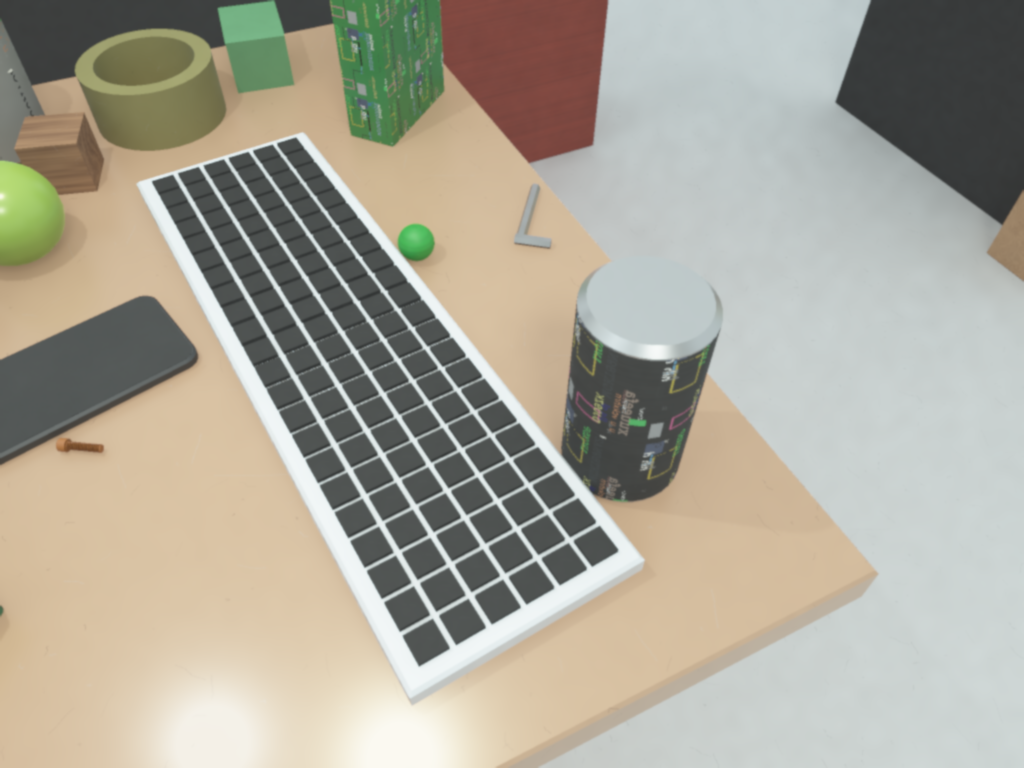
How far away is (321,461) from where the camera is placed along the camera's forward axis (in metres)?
0.43

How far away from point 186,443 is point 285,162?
24.6 cm

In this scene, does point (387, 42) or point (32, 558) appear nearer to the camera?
point (32, 558)

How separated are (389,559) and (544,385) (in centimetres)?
15.0

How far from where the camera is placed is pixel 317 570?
1.352 feet

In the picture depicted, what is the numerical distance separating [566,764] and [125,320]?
2.907 ft

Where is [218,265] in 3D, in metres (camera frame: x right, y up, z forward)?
(-0.192, 0.077, 0.535)

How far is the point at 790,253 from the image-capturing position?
5.975ft

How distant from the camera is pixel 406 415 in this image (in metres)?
0.46

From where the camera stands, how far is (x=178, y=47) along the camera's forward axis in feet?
2.19

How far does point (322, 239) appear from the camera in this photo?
551 millimetres

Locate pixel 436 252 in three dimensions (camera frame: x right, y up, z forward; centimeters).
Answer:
(-5.3, 9.2, 57.0)

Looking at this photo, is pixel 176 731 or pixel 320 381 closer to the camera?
pixel 176 731

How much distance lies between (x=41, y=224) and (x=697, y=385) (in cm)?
42.9

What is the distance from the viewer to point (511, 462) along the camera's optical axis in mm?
440

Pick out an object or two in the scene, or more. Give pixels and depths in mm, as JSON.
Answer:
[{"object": "hex key", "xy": [526, 222], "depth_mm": 583}, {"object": "block", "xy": [256, 46], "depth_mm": 675}]

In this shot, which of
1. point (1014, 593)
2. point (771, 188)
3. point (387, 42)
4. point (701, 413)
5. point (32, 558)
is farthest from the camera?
point (771, 188)

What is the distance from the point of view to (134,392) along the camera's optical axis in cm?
47.9
